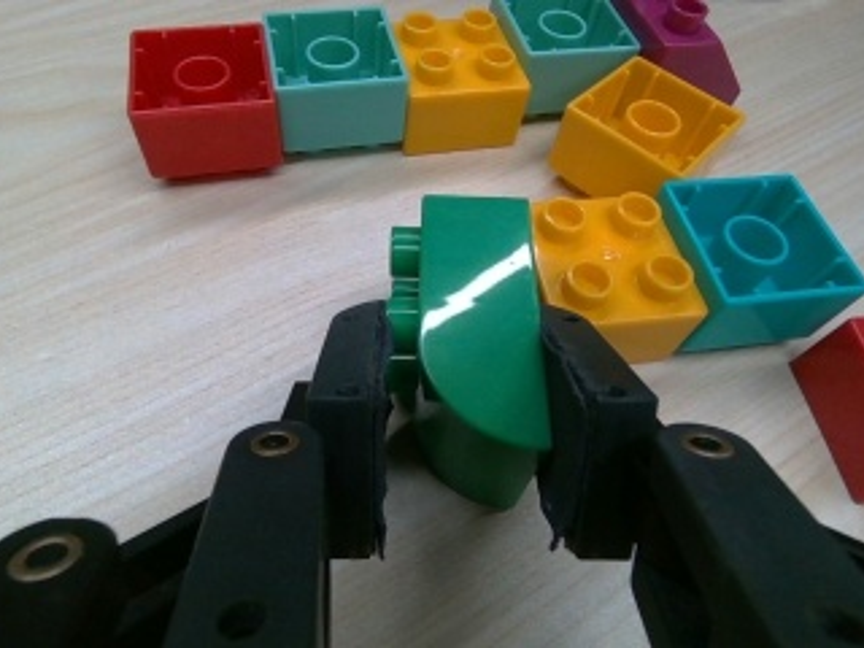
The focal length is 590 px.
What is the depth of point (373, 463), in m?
0.07
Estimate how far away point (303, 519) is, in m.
0.06
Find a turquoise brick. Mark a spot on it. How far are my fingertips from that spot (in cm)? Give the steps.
Where the fingertips would meet: at (454, 363), depth ≈ 11.4 cm
Turquoise brick: at (762, 257), depth ≈ 12.4 cm
Forward = object depth - fingertip depth = 12.4 - 11.4 = 1.0 cm
Right of the fingertips ≈ 6.6 cm
Down from the fingertips ≈ -2.2 cm
Total distance = sqrt(forward^2 + right^2 + down^2) = sqrt(1.0^2 + 6.6^2 + (-2.2)^2) = 7.0 cm
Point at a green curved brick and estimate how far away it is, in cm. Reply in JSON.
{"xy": [481, 309], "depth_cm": 8.9}
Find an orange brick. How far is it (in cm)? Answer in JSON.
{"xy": [608, 271], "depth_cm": 11.1}
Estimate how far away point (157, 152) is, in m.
0.14
